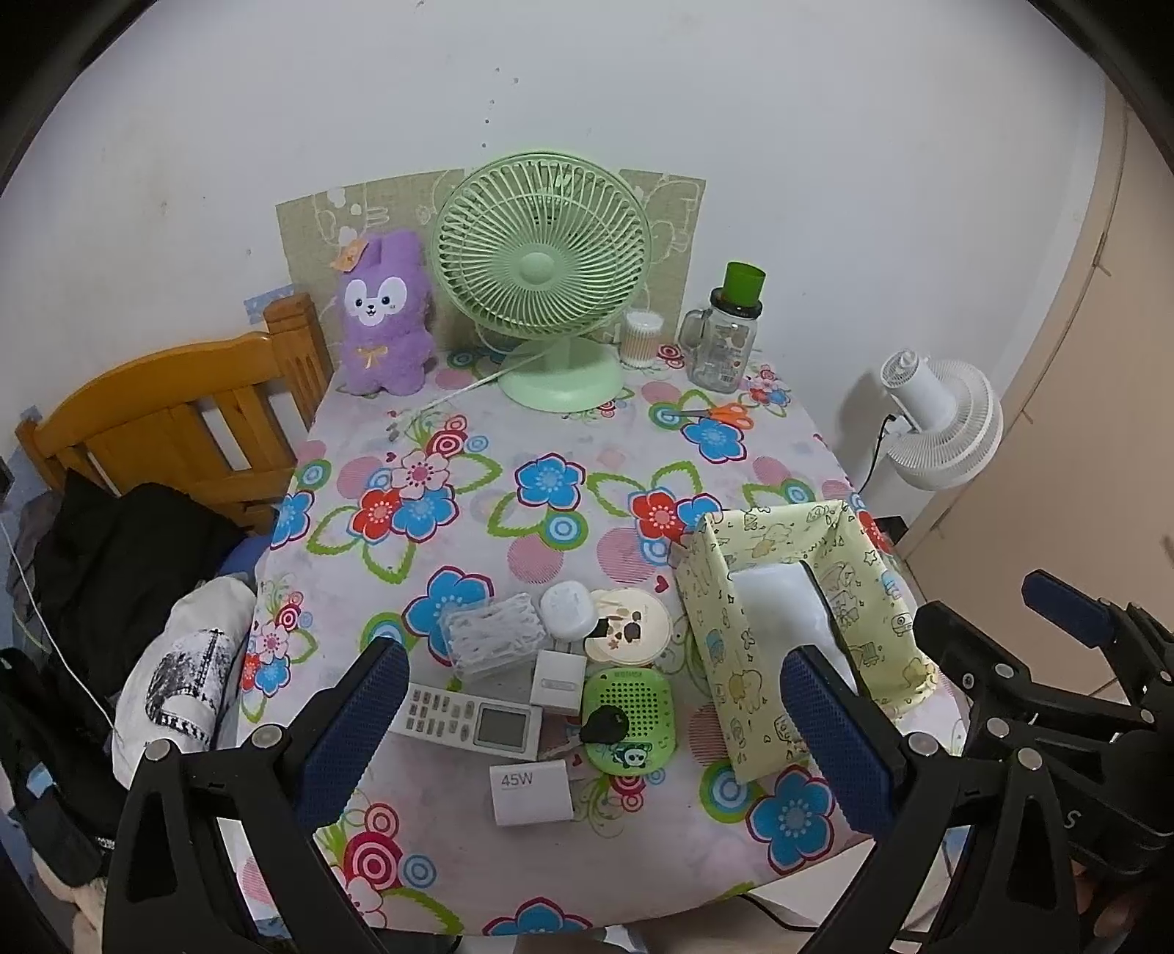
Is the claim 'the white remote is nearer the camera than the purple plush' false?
no
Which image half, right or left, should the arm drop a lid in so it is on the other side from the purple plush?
right
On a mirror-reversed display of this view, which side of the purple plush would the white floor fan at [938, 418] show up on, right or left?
left
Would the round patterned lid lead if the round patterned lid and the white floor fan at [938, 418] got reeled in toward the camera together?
yes
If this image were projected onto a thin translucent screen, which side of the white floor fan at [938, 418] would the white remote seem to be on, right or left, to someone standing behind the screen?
right
